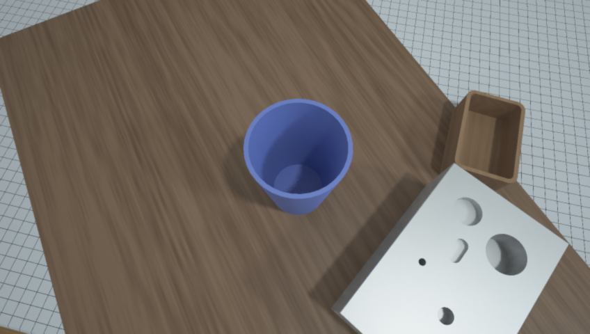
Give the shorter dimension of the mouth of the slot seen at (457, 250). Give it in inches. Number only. 0.4
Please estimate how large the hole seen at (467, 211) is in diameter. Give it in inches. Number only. 0.8
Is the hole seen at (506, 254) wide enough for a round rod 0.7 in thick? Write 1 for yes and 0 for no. 1
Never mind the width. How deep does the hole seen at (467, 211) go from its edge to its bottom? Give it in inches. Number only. 0.2
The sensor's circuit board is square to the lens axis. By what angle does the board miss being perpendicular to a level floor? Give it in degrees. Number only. 69
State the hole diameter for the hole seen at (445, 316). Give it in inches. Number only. 0.4
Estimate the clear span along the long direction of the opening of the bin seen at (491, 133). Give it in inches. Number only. 3.0
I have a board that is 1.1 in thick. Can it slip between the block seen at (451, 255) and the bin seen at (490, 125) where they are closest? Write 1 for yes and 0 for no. 0
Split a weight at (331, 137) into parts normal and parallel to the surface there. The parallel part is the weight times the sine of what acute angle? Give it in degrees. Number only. 83
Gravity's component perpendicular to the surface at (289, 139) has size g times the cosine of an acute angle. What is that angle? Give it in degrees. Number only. 83
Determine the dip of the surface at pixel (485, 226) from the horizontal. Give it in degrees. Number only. 0
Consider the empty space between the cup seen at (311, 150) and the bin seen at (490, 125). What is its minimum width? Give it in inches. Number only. 4.2
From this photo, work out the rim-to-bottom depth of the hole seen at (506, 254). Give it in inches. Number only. 0.8
